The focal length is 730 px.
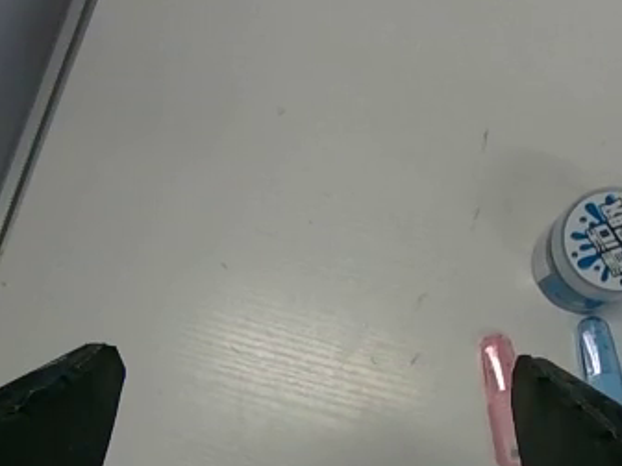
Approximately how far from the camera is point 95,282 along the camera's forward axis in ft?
1.622

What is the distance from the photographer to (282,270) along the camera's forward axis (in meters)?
0.487

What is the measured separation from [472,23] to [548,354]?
0.239 m

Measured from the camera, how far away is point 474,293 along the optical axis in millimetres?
473

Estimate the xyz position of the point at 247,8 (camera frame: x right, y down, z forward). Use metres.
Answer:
(-0.046, -0.161, 0.539)

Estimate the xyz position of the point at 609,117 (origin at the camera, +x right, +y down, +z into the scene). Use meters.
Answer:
(0.206, -0.079, 0.497)

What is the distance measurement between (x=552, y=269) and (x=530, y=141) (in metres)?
0.109

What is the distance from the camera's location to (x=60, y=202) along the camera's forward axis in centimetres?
51.1

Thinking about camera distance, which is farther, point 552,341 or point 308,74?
point 308,74

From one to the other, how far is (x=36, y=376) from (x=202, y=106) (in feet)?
1.358

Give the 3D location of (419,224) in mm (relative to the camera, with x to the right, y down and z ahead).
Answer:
(73, -5, 487)

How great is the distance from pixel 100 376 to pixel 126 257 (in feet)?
1.199

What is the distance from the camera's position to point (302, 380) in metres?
0.467

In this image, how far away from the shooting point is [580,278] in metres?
0.403

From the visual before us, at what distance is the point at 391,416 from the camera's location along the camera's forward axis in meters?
0.457

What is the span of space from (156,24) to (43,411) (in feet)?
1.531

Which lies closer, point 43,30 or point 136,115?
point 136,115

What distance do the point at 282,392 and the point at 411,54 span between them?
25.2 cm

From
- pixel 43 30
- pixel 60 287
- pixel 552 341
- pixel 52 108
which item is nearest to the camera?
pixel 552 341

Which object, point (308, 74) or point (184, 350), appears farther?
point (308, 74)

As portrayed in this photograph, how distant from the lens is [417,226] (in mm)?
487

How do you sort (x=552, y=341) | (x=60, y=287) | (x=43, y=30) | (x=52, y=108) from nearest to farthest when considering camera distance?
(x=552, y=341), (x=60, y=287), (x=52, y=108), (x=43, y=30)

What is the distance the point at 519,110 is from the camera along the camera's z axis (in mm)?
503
